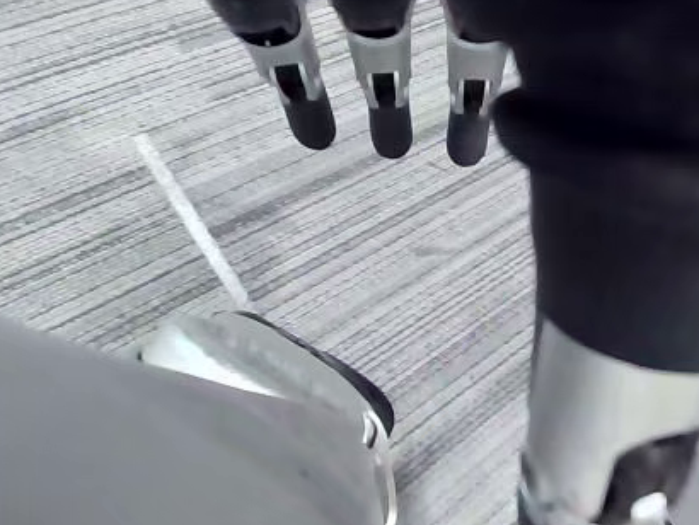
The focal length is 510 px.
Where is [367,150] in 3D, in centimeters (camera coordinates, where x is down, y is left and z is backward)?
(-12.2, -2.0, -56.4)

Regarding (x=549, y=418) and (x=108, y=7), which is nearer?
(x=549, y=418)

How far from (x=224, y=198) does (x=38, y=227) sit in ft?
0.484

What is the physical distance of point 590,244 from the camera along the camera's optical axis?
0.067 meters

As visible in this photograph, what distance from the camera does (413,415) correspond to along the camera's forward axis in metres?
0.505

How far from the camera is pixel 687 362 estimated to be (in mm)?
68

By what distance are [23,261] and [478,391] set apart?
0.423m

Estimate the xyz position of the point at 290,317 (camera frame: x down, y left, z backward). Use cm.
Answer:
(5.3, 5.5, -50.4)

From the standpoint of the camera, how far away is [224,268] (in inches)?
19.81

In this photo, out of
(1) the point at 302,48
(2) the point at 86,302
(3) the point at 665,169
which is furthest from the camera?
(2) the point at 86,302

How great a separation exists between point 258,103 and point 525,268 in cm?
34.0

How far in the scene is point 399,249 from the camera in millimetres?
544

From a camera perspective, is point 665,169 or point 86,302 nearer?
point 665,169

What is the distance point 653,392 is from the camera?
0.072m

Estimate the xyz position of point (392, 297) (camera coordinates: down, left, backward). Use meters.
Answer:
(0.036, -0.045, -0.530)

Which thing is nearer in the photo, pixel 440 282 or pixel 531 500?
pixel 531 500

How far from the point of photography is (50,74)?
0.514 m

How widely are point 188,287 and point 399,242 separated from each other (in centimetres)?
20.7

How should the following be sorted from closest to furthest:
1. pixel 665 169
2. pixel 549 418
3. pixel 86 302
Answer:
pixel 665 169
pixel 549 418
pixel 86 302

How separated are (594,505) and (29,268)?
49.0 cm

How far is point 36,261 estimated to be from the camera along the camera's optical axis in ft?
1.553

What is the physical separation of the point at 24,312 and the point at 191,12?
32.6 centimetres

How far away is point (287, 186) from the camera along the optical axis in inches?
21.10
